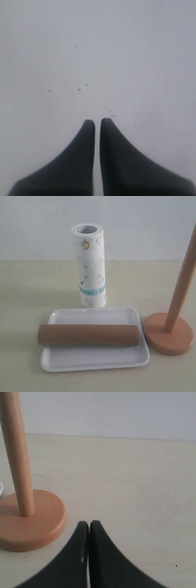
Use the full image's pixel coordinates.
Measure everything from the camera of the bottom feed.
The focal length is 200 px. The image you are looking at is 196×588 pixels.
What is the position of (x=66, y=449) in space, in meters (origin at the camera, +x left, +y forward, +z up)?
(0.093, 0.582, 0.119)

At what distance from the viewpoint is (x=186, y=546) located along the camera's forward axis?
1.091ft

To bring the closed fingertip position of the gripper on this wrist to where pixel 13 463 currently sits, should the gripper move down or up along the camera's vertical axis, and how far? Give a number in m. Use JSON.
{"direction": "up", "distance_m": 0.063}

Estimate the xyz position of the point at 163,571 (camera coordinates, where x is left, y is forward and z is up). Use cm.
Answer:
(-9.2, 29.5, -11.5)

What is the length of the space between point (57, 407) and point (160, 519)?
45.1 centimetres

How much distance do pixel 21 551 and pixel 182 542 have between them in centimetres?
25.4

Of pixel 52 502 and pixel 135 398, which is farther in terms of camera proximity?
pixel 135 398

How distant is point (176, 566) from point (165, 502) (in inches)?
5.64

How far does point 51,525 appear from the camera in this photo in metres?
0.325

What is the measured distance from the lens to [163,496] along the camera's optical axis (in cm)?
43.1

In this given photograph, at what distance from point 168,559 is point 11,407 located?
0.974 feet

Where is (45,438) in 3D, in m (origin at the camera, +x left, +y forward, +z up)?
(0.170, 0.637, 0.166)

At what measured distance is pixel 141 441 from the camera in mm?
658

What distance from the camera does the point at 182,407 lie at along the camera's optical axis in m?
0.595

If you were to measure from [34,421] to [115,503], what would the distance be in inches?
16.24

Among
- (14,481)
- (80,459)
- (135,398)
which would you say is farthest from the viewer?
(135,398)

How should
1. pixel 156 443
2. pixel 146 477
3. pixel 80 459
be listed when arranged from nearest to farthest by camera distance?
1. pixel 146 477
2. pixel 80 459
3. pixel 156 443

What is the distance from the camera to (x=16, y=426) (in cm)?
24.1

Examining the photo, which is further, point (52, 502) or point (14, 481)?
point (52, 502)

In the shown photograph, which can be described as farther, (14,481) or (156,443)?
(156,443)

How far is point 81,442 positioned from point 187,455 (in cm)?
31.5

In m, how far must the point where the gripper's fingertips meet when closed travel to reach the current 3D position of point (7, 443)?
0.195

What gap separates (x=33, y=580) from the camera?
6.2cm

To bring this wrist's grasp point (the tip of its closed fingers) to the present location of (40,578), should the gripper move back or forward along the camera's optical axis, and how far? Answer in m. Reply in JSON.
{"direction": "back", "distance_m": 0.058}

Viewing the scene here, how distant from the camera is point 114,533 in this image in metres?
0.343

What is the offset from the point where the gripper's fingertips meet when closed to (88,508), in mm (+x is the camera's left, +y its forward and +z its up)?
(14, 266, -9)

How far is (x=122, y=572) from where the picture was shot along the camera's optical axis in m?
0.069
